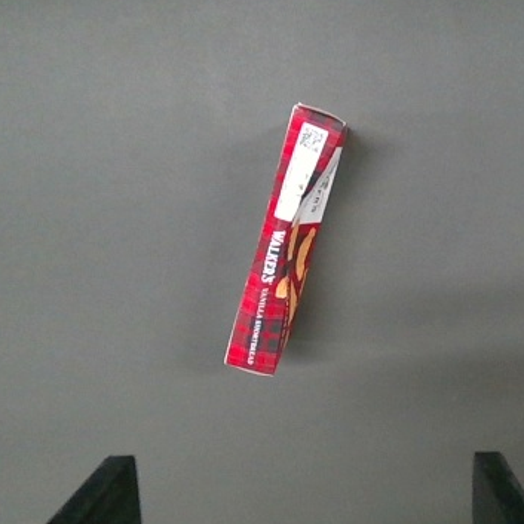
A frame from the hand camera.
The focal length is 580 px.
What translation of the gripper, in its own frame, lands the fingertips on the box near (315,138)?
0.7 cm left, 10.6 cm up, 27.8 cm forward
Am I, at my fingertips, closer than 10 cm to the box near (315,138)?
nope
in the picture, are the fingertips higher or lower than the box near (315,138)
lower
